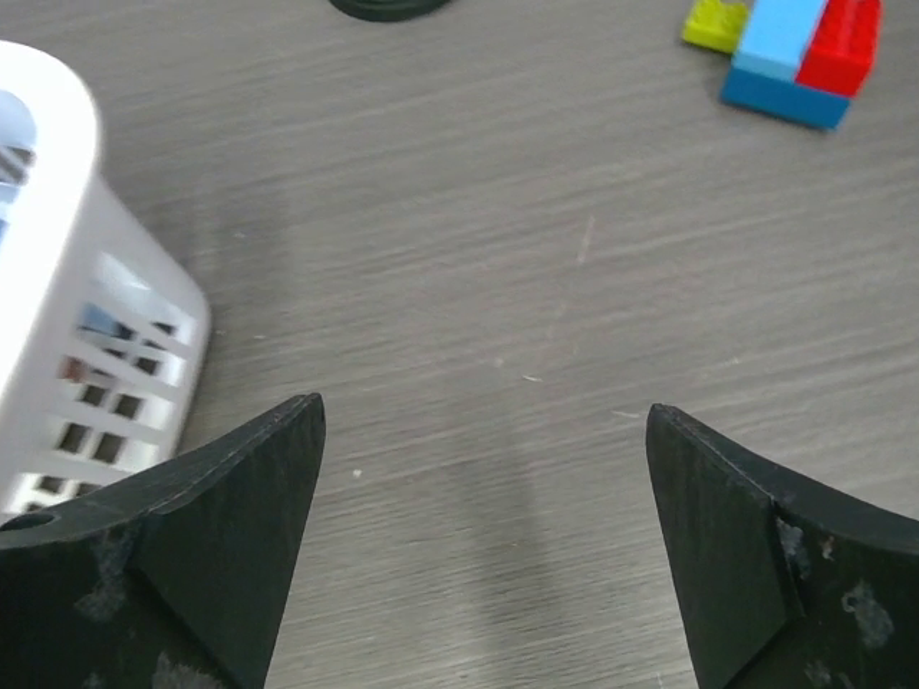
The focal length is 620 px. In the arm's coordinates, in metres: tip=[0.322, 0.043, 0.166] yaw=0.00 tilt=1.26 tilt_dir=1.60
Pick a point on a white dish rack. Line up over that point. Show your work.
White dish rack: pixel (56, 402)
Going straight down, the gripper lands at: (520, 501)
Gap right in the image ≈ -0.143 m
Gap up in the image ≈ 0.017 m
Image right, in the arm's axes = (cos(yaw), sin(yaw)) = (cos(0.00), sin(0.00)) = (1.000, 0.000)
Image up, in the arm's axes = (-sin(yaw), cos(yaw)) = (0.000, 1.000)
Move = gap right × image right + gap up × image up = -0.143 × (1.000, 0.000) + 0.017 × (0.000, 1.000) = (-0.143, 0.017) m
Target = tip + move = (0.322, 0.043) + (-0.143, 0.017) = (0.179, 0.060) m
Distance to move = √((-0.143)² + 0.017²) = 0.144 m
Lined up to begin with (within 0.02 m)? 0.144 ≥ 0.02, so no
